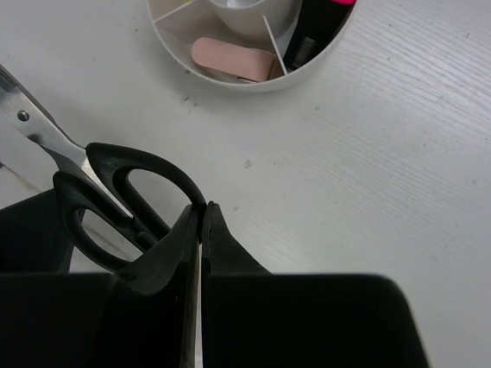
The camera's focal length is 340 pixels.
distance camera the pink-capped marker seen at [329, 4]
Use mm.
In camera coordinates, the pink-capped marker seen at [329, 4] has a depth of 213 millimetres.
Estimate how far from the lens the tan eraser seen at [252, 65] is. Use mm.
The z-distance from the camera to the tan eraser seen at [252, 65] is 260 millimetres.
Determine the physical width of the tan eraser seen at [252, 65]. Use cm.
The tan eraser seen at [252, 65] is roughly 2.2 centimetres across.
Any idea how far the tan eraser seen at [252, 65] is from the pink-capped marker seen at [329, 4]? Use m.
The vector from the tan eraser seen at [252, 65] to the pink-capped marker seen at [329, 4] has a length of 0.069 metres.
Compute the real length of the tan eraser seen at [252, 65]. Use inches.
Physically, the tan eraser seen at [252, 65] is about 2.5 inches in length.
